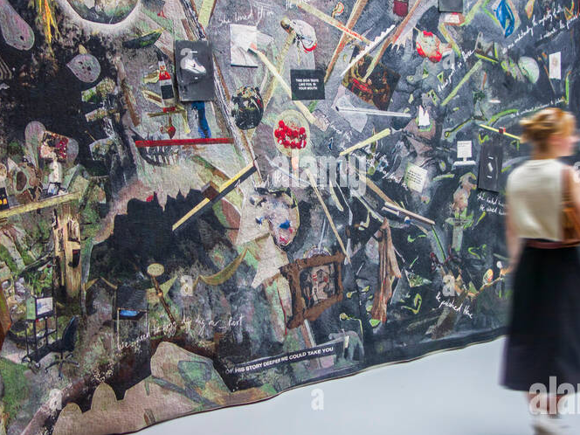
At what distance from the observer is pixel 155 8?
361 centimetres

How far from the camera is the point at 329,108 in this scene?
4.25 metres

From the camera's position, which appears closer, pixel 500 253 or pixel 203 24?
pixel 203 24

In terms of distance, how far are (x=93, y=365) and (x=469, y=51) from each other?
2.82 meters

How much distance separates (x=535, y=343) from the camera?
10.5ft

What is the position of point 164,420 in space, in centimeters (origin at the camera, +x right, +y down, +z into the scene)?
(-55, 89, 369)

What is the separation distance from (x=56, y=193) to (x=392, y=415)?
5.76 feet

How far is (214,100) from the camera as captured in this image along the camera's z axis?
3797mm

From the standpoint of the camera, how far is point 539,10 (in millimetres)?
5240

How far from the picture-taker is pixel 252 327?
3962mm

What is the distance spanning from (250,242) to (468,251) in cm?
158

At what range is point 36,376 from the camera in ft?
10.9

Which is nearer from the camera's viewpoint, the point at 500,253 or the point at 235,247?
the point at 235,247

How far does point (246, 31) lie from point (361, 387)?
182 centimetres

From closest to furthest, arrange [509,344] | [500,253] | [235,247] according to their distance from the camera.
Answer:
[509,344] < [235,247] < [500,253]

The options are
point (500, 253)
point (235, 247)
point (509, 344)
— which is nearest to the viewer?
point (509, 344)

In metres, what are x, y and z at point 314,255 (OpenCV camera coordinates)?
(0.12, 0.19, 4.20)

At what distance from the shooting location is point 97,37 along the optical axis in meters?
3.46

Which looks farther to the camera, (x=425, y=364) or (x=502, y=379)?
(x=425, y=364)

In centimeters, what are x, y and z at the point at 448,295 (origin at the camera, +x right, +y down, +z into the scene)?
(92, 45, 484)

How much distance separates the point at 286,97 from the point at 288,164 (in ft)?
1.07

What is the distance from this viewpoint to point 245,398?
12.9ft

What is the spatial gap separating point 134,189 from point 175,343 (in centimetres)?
71
